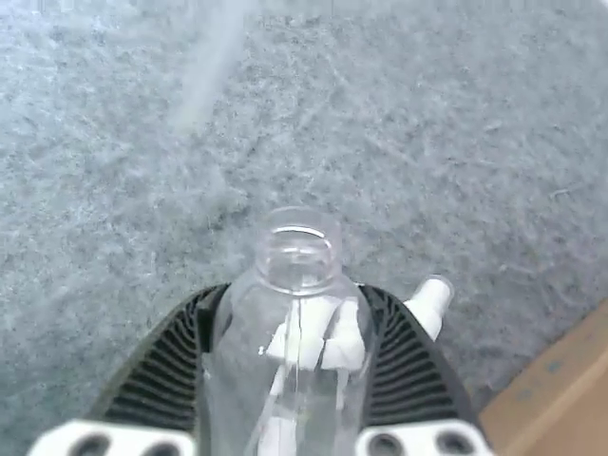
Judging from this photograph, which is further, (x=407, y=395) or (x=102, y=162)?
(x=102, y=162)

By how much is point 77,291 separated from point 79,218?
0.039 meters

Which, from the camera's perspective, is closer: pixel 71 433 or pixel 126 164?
pixel 71 433

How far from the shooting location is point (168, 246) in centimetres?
23.1

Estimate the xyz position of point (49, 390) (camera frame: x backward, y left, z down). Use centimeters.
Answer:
(-19.7, 11.4, 7.5)

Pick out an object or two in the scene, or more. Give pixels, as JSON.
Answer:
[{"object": "uncapped bottle", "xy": [299, 251]}]

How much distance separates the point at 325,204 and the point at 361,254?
36 millimetres

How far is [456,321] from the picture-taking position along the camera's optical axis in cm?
24.1

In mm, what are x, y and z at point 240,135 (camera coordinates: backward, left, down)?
(-261, 36, -55)

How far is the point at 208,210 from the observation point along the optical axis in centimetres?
24.1

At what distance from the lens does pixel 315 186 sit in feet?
0.843

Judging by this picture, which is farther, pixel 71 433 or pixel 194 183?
pixel 194 183

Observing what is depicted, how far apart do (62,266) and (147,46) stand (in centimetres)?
14.6

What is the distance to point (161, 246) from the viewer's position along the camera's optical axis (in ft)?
0.756

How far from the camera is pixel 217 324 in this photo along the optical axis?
0.121 meters

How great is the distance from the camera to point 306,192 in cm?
25.5

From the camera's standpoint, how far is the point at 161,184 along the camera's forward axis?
24.3 cm

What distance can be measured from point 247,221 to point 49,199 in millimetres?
104
